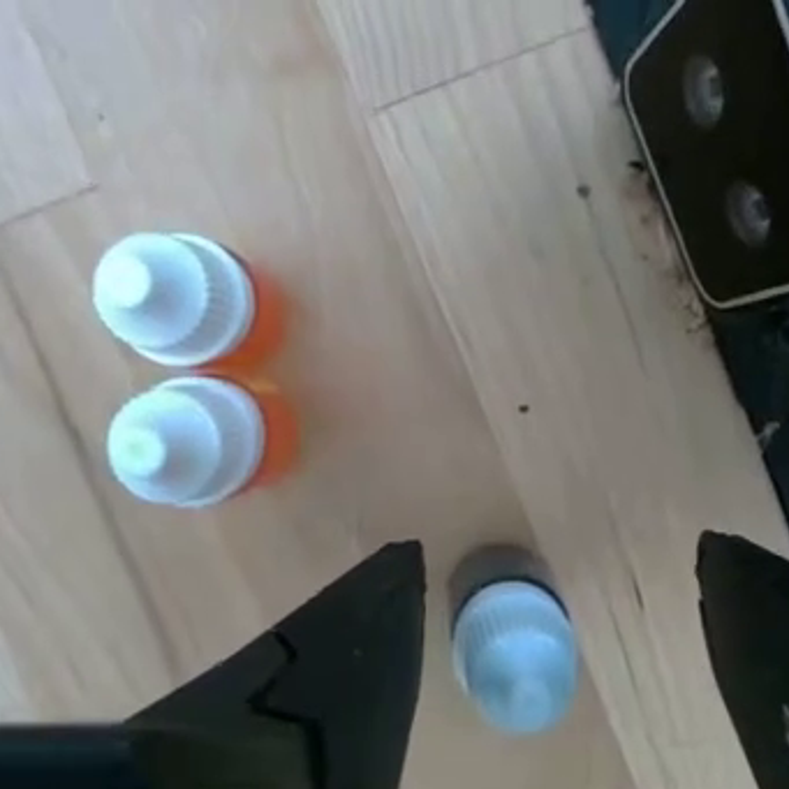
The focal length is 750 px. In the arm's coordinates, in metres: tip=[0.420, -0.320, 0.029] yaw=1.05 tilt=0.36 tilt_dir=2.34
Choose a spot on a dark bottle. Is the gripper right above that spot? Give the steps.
Dark bottle: pixel (510, 649)
Spot straight below the gripper: (528, 530)
Gap right in the image ≈ -0.008 m
Gap up in the image ≈ -0.009 m
Image right, in the arm's axes = (cos(yaw), sin(yaw)) = (cos(1.05), sin(1.05)) = (0.498, 0.867)
Image up, in the arm's axes = (-sin(yaw), cos(yaw)) = (-0.867, 0.498)
Move = gap right × image right + gap up × image up = -0.008 × (0.498, 0.867) + (-0.009) × (-0.867, 0.498) = (0.004, -0.011) m
Target = tip + move = (0.420, -0.320) + (0.004, -0.011) = (0.424, -0.331) m
Distance to move = √(0.004² + (-0.011)²) = 0.012 m
Lined up (within 0.02 m)? 0.012 < 0.02, so yes
